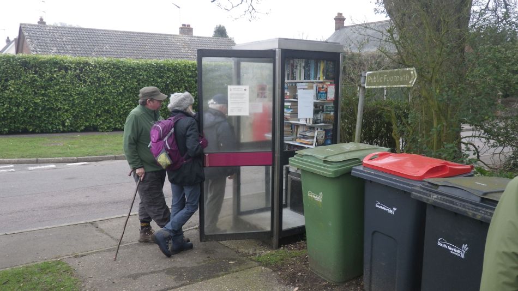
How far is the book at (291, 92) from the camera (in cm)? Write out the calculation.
Opposite edges: (291, 83), (291, 99)
Physical size ≈ 19.5 cm
Size in pixels = 99 - 83 = 16 px
Focal length ≈ 380 px
Distance from the camera = focal length * physical size / size in pixels = 380 * 19.5 / 16 = 463.1 cm
